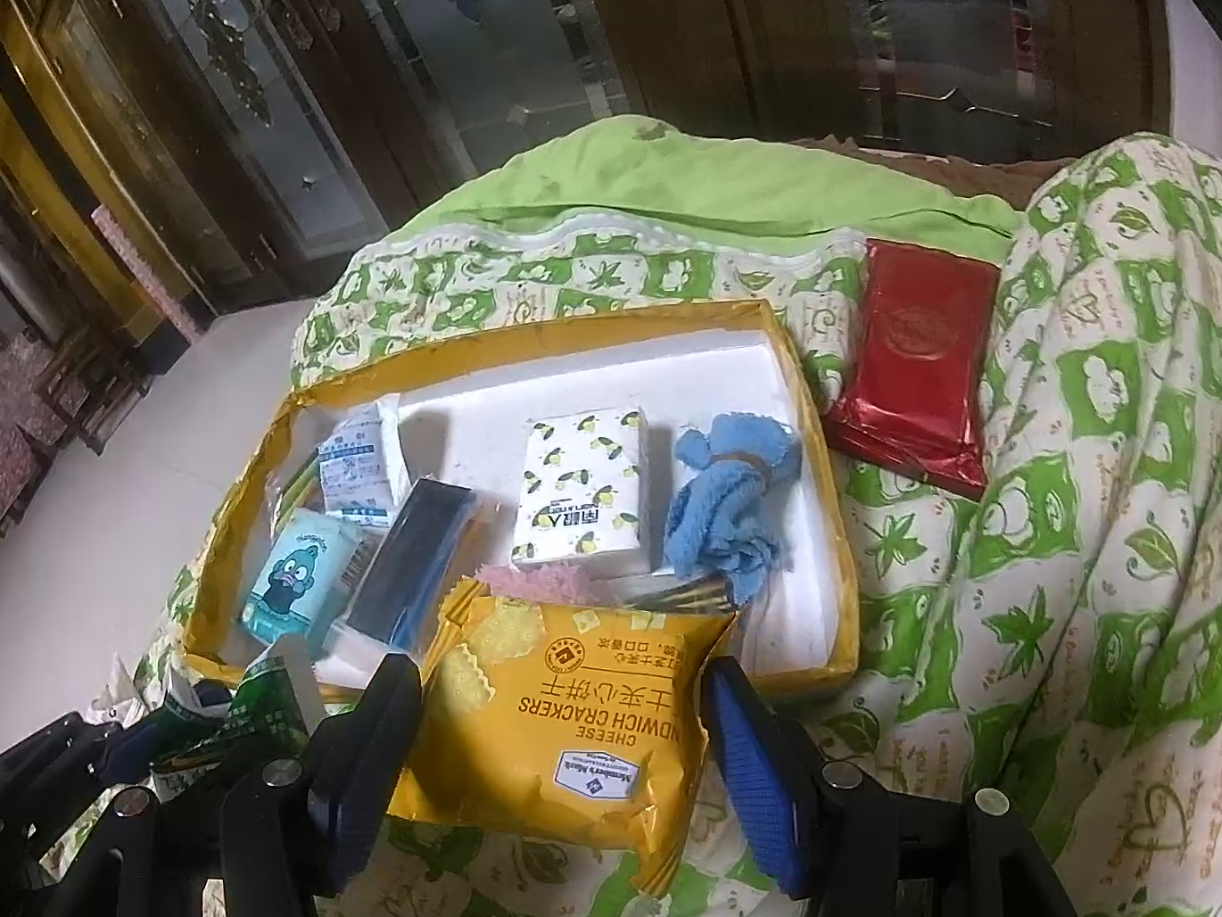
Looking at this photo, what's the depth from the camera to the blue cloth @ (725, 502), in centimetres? Around 18.6 cm.
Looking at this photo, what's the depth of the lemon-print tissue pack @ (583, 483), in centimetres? Around 22.4 cm.
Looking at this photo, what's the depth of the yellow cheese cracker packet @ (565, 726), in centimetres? Around 9.9 cm.
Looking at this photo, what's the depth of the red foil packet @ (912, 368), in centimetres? Around 20.0 cm.
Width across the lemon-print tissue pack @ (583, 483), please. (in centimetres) The lemon-print tissue pack @ (583, 483): about 5.3 cm.
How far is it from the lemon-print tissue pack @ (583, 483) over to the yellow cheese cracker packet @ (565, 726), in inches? About 5.4 in, straight-line.
